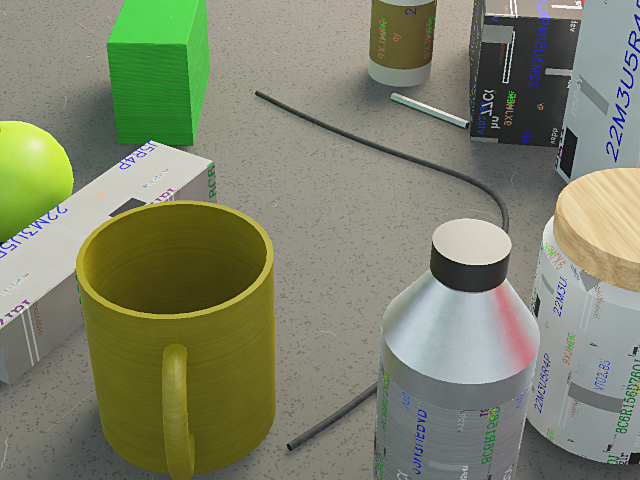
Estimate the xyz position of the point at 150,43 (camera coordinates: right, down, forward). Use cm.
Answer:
(-11.3, -13.1, 67.2)

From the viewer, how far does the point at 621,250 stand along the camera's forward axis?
1.385ft

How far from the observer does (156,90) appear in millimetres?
692

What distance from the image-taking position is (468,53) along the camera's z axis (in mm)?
845

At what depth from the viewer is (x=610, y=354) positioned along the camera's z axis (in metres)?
0.440

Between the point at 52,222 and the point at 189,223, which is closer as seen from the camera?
the point at 189,223

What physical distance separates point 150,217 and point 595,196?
20.9cm

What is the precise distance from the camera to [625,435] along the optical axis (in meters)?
0.464

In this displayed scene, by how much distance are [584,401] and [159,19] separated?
1.333ft

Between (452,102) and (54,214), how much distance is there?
0.335 m

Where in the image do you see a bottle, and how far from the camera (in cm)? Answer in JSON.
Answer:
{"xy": [455, 364], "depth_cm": 38.4}

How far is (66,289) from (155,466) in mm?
118

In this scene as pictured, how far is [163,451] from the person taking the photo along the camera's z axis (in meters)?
0.466

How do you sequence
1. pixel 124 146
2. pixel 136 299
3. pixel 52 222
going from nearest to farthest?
pixel 136 299 < pixel 52 222 < pixel 124 146

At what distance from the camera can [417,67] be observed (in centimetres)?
78.9

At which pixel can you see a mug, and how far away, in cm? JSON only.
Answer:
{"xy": [205, 344], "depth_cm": 43.0}

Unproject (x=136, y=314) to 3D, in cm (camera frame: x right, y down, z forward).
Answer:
(-7.7, 3.1, 42.0)

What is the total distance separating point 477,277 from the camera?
375 millimetres

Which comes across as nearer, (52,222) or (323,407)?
(323,407)
